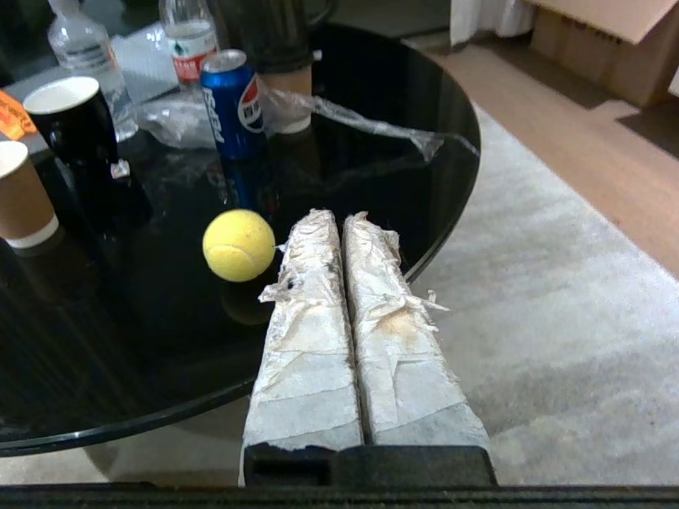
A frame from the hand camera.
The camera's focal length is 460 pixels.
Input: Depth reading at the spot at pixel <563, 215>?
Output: about 109.5 cm
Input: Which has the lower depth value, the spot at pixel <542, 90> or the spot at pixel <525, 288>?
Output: the spot at pixel <525, 288>
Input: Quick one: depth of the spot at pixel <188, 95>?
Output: about 59.0 cm
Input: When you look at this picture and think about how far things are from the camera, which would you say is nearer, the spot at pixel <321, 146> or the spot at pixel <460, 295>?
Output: the spot at pixel <321, 146>
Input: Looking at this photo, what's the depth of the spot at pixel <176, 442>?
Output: about 73.9 cm
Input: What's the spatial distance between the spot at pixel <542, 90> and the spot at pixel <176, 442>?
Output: about 146.9 cm
